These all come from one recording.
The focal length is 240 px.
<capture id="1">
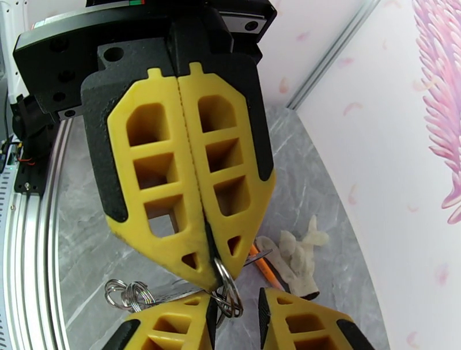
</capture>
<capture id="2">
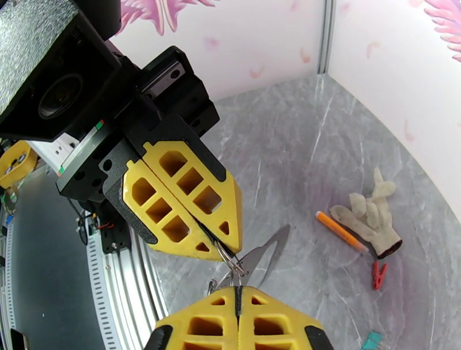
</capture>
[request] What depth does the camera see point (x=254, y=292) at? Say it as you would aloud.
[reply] Three inches.
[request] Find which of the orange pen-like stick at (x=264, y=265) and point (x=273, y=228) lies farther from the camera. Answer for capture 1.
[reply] Point (x=273, y=228).
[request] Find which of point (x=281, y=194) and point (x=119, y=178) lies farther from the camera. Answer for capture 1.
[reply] Point (x=281, y=194).
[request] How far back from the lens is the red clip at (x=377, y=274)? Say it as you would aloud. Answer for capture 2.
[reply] Fourteen inches.
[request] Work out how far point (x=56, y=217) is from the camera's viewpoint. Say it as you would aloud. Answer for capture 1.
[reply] Twelve inches.
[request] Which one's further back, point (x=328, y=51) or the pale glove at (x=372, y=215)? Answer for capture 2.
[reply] Point (x=328, y=51).
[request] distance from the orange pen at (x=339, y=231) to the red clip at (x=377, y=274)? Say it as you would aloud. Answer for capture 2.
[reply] Five inches.
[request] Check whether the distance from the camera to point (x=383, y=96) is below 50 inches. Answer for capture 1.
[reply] Yes.
